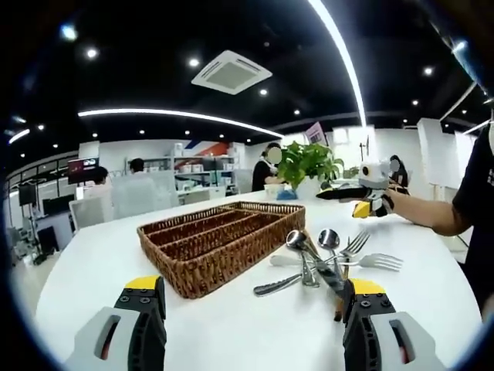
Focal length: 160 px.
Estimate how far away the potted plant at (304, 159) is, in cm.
78.3
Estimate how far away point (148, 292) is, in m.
0.067
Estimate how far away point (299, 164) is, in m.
0.734
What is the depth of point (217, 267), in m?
0.181
